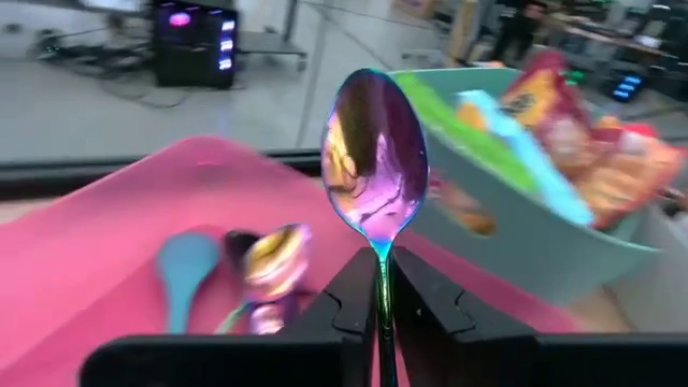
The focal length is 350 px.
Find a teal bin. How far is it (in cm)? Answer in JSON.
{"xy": [555, 257], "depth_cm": 17.1}
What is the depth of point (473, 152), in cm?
18.9
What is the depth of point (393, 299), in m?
0.10
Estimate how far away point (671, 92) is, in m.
4.20
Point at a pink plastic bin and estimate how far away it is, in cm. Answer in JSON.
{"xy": [80, 285], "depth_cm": 17.7}
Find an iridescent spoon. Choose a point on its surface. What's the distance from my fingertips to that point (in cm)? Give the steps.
Where the fingertips would meet: at (379, 258), depth: about 11.0 cm
Iridescent spoon: at (275, 257), depth: about 20.9 cm
Forward = object depth - fingertip depth = 20.9 - 11.0 = 9.9 cm
Right of the fingertips: about -5.3 cm
Down from the fingertips: about 1.7 cm
Distance = sqrt(forward^2 + right^2 + down^2) = sqrt(9.9^2 + (-5.3)^2 + 1.7^2) = 11.4 cm
